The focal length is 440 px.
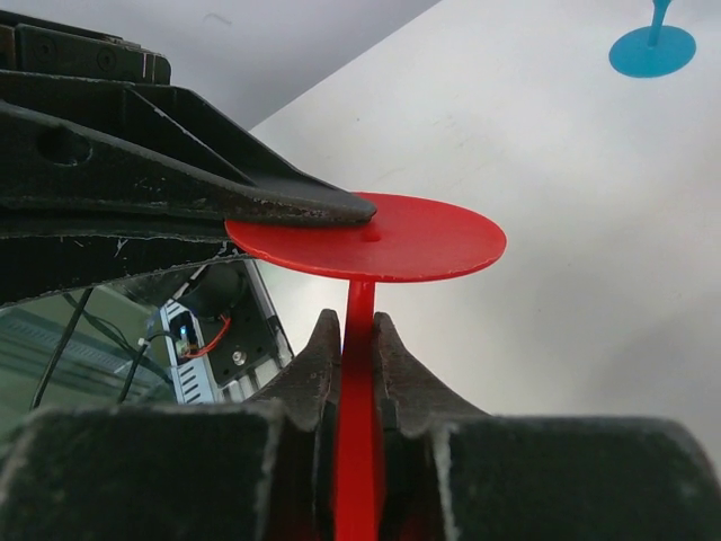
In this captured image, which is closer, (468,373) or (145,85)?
(145,85)

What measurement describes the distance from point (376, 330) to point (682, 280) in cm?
32.0

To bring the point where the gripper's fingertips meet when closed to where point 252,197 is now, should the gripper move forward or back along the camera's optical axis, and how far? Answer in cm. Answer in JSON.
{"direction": "back", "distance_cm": 3.7}

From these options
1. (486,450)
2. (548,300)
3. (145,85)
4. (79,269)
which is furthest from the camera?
(548,300)

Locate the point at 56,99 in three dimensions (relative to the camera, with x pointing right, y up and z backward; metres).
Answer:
(-0.074, 0.041, -0.105)

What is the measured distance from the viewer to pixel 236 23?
578 millimetres

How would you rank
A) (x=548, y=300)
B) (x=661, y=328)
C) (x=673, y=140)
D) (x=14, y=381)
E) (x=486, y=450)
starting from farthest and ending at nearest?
(x=14, y=381) → (x=673, y=140) → (x=548, y=300) → (x=661, y=328) → (x=486, y=450)

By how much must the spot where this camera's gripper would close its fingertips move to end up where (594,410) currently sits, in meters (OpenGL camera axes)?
(0.168, -0.085, -0.166)

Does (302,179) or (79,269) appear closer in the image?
(79,269)

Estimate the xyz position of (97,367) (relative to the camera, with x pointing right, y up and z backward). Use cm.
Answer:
(-56.4, -20.7, -92.2)

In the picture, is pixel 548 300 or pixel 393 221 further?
pixel 548 300

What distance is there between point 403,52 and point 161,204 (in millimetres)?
562

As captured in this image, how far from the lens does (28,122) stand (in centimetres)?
8.4

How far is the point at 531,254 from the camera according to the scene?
1.273ft

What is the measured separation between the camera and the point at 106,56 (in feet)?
0.394

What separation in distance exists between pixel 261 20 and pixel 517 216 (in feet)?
1.444

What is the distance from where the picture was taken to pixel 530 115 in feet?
1.509

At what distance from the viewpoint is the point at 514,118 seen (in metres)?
0.465

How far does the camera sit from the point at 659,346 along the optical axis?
0.319 metres

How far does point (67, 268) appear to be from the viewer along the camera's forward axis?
100 millimetres

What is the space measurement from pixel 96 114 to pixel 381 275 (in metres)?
0.089

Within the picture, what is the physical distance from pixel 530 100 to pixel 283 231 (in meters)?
0.440

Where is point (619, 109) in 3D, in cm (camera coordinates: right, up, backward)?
(24.9, 15.6, -42.5)

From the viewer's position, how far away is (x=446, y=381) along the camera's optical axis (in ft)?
1.189

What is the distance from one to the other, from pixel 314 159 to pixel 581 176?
30.3 centimetres

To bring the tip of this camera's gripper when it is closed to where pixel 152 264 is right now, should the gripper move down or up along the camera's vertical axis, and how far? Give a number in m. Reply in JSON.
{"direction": "up", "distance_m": 0.018}

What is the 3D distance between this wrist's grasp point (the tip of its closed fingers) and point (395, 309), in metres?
0.262
